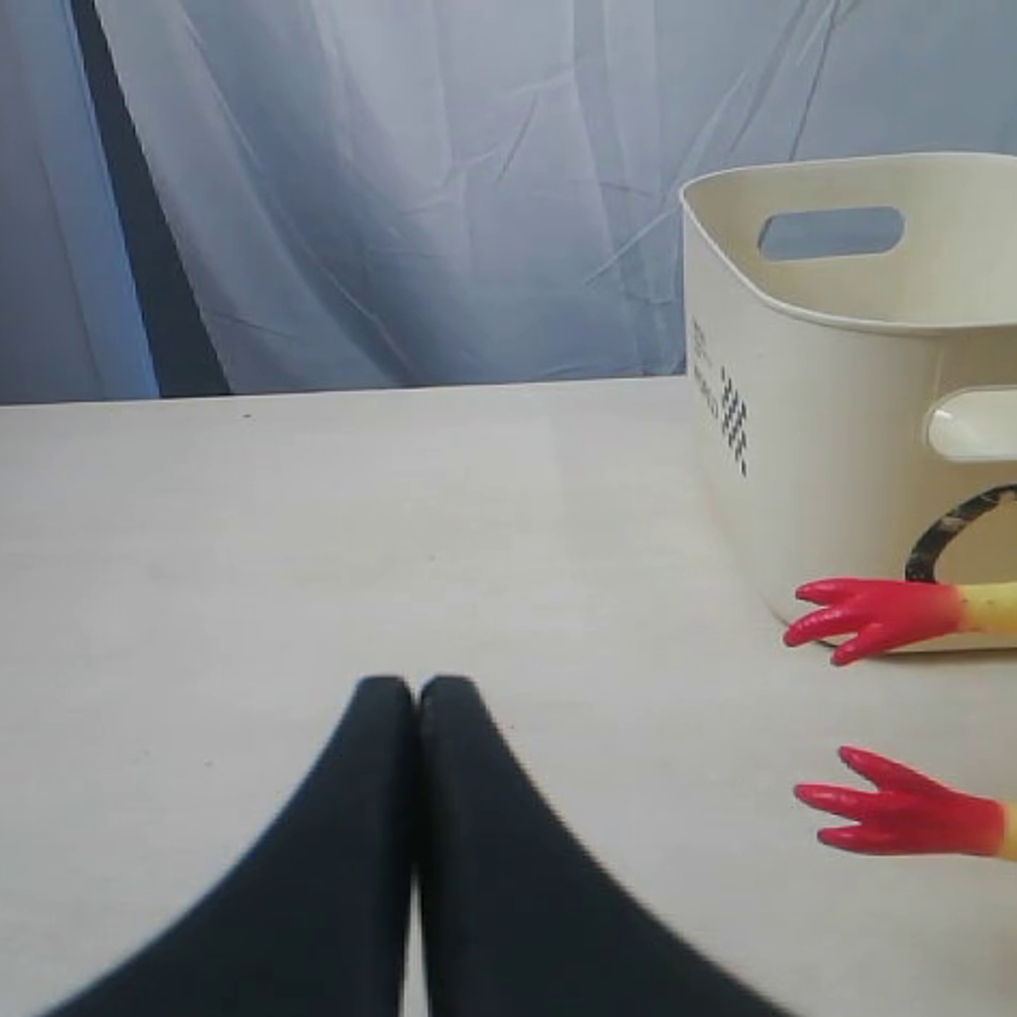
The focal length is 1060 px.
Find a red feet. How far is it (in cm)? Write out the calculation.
Pixel: (914, 815)
Edge pixels: (887, 855), (911, 770)
Size in pixels = √((911 − 887)² + (855 − 770)²) = 88 px
True size ≈ 2.1 cm
Depth = focal length × true size / size in pixels = 1060 × 2.1 / 88 = 25.3 cm
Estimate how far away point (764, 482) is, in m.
0.42
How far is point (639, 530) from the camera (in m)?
0.52
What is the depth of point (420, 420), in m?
0.66
